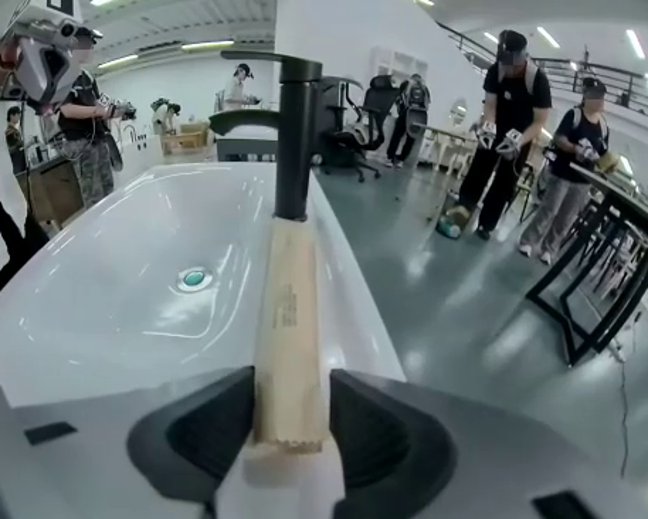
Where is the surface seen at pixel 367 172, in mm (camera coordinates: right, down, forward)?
(580, -1113, 2653)

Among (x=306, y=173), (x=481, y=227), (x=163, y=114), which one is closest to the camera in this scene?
(x=306, y=173)

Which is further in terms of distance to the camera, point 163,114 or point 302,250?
point 163,114

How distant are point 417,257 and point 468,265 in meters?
0.362

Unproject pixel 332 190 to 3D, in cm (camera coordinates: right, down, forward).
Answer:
(8.6, -62.9, 192.2)

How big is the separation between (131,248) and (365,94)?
2.966m

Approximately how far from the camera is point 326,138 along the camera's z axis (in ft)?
7.297

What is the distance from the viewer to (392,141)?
3.004 m

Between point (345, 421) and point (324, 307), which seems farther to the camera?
point (324, 307)

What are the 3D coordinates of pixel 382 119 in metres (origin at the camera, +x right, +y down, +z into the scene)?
(0.629, -1.421, 1.977)

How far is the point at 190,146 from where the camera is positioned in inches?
135.59

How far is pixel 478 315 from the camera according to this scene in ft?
3.050

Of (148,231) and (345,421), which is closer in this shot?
(345,421)

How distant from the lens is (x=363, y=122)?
205.4cm

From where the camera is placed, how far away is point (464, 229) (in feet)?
4.718

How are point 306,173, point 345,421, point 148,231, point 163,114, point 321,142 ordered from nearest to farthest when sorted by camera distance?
point 345,421, point 306,173, point 148,231, point 321,142, point 163,114

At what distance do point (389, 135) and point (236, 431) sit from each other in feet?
12.005

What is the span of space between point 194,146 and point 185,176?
436.3 cm

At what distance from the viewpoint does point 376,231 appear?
56.29 inches

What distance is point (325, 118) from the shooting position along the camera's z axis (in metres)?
2.243

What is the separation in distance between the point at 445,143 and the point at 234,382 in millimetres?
4854

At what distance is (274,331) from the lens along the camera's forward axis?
0.117m

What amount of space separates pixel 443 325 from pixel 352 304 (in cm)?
89.7
